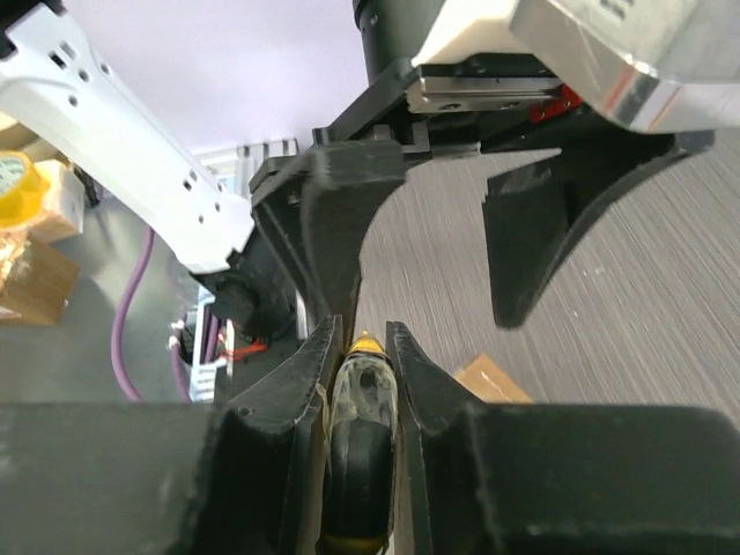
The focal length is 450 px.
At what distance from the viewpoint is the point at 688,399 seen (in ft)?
1.370

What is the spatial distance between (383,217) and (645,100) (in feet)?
1.698

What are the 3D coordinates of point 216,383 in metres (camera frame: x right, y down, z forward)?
(-0.161, 0.110, 0.467)

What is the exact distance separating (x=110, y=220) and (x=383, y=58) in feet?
2.003

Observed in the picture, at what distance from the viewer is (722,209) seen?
0.536 m

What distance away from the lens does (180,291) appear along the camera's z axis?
1.798ft

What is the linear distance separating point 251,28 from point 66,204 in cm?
33.9

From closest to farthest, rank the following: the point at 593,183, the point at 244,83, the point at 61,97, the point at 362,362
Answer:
the point at 362,362, the point at 593,183, the point at 61,97, the point at 244,83

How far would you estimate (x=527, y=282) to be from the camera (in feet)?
0.674

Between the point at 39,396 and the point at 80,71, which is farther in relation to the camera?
the point at 39,396

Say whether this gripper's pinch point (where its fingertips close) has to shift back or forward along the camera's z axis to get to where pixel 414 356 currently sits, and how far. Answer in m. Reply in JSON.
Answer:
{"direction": "back", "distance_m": 0.043}

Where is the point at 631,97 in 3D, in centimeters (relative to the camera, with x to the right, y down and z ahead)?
(4.1, -2.8, 7.1)

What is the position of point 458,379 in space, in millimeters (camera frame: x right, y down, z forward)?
(67, 80, 353)

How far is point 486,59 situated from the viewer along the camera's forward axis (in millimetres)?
111

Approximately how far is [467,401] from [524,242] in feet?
0.449

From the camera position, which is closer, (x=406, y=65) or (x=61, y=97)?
(x=406, y=65)

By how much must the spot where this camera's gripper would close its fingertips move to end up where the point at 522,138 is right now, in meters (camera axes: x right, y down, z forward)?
(0.056, -0.067, 0.010)

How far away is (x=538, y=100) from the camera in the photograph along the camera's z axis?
13.3 cm

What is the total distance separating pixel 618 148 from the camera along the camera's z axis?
0.504 ft

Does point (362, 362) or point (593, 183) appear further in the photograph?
point (593, 183)

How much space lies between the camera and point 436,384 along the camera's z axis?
9.0 centimetres

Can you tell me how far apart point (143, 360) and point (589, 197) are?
0.485 m

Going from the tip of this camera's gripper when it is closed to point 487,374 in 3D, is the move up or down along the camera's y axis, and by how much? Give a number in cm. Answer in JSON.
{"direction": "down", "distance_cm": 5.8}

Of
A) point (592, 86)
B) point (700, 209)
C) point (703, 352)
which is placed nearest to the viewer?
point (592, 86)

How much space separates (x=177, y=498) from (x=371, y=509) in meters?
0.061

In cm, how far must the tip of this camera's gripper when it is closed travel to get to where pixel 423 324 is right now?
34.8

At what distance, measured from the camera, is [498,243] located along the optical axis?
0.218 meters
